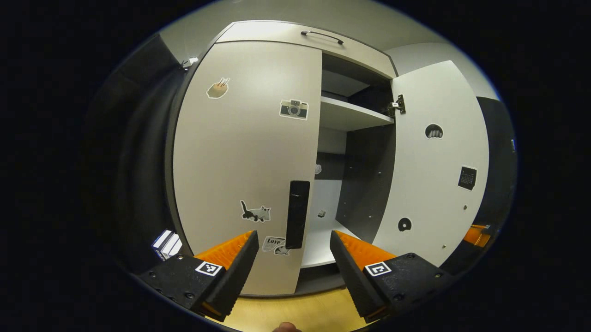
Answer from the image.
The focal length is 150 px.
So how far away from us is the point at (223,174) in this picture, in centimeters? A rough figure will do. Answer in JSON.
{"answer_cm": 22}

From where the camera stands, is the point at (346,97) or the point at (289,175) closer? Answer in JSON.
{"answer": "point at (289,175)"}

From the camera, how far is the point at (301,201), in centimeters? A rough figure will do. Answer in JSON.
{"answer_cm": 22}

How far into the scene is the point at (388,74), counting from the camera, in centimeters? A rough figure will do. Answer in JSON.
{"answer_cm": 29}

Give me the depth of the point at (305,164). (Unit: centimeters) A rough figure will do. Answer in JSON.
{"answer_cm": 25}

How far does the camera sit from the point at (312,156), in centimeters? A rough figure will do. Answer in JSON.
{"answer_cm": 25}

What's the spatial distance between the point at (289,175) and the point at (346,97), in centimeters? A rough figure will do. Answer in JSON.
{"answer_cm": 53}

